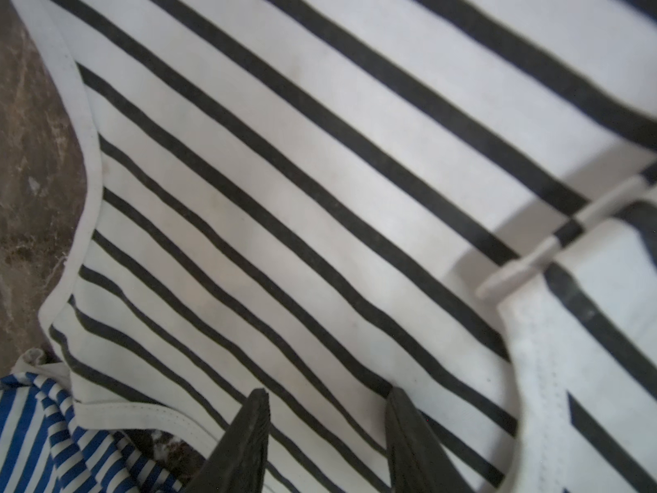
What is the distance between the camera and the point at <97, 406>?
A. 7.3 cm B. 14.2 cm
B
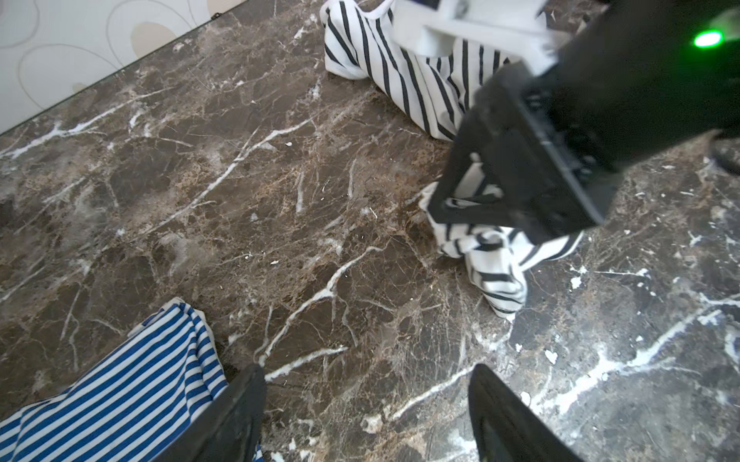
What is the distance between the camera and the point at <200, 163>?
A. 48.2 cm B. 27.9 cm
B
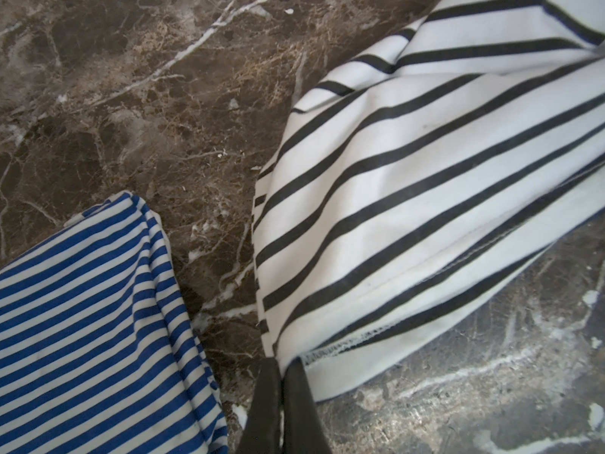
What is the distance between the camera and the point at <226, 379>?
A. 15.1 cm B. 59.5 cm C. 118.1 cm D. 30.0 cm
A
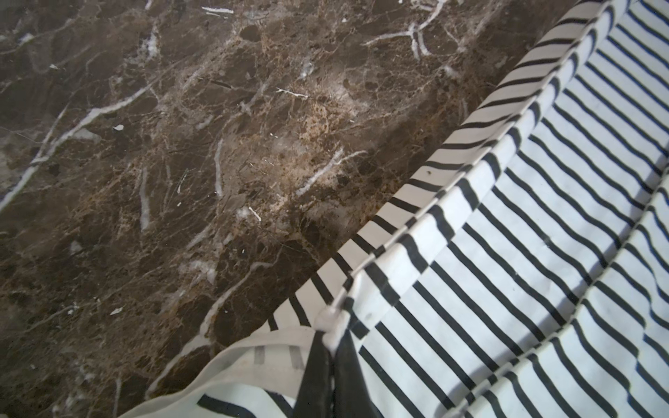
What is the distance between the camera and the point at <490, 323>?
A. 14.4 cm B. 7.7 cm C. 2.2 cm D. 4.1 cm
A
